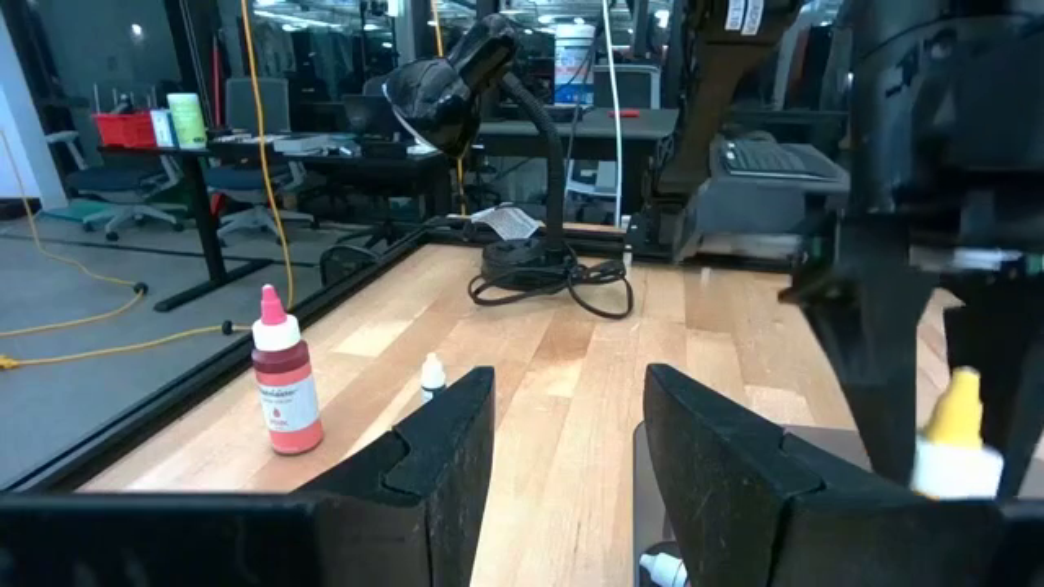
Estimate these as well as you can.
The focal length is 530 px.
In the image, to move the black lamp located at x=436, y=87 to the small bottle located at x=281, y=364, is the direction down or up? down
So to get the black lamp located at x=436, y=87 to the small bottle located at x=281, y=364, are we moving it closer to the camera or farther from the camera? closer
